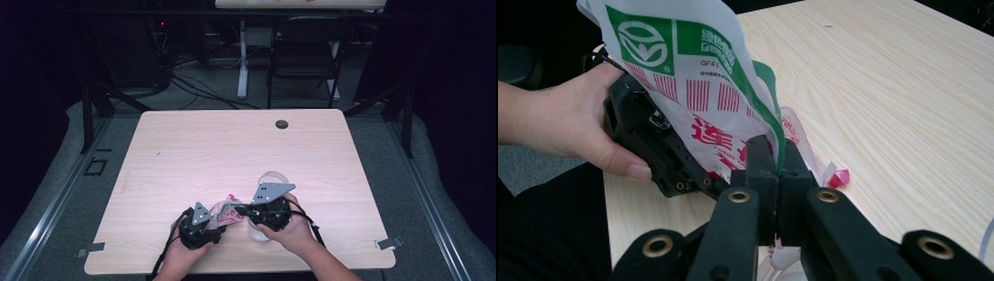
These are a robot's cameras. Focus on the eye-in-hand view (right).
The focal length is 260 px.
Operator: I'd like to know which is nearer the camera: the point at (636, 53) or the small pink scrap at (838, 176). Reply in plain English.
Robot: the point at (636, 53)
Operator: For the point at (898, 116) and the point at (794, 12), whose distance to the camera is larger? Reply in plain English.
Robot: Looks like the point at (794, 12).
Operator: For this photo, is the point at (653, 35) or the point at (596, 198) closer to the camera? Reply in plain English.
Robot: The point at (653, 35), by the look of it.
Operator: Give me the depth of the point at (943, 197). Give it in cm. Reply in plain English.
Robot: I'd say 23.0cm.
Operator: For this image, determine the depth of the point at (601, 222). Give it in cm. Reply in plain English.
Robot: Its depth is about 29.7cm.
